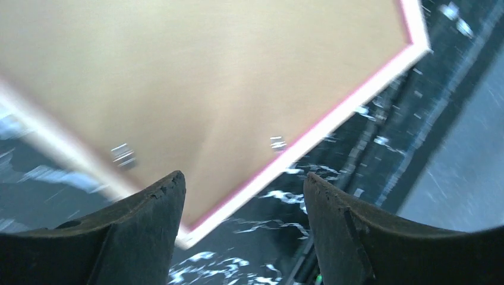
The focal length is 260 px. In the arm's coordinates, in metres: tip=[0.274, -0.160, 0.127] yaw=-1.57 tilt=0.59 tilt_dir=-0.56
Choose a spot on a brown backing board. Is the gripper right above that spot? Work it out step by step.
Brown backing board: at (182, 78)
Spot straight below the gripper: (208, 125)
Error right in the picture ~ -0.020 m
Error up in the picture ~ 0.043 m
Picture right, in the arm's axes = (cos(yaw), sin(yaw)) = (cos(-1.57), sin(-1.57)) = (0.001, -1.000)
Picture up, in the arm's axes = (-sin(yaw), cos(yaw)) = (1.000, 0.001)
Move = error right * picture right + error up * picture up = -0.020 * (0.001, -1.000) + 0.043 * (1.000, 0.001) = (0.043, 0.020) m
Target = tip + move = (0.274, -0.160) + (0.043, 0.020) = (0.317, -0.140) m
Distance to move = sqrt(0.043**2 + 0.020**2) = 0.047 m
Lined up (within 0.02 m)? 0.047 >= 0.02, so no
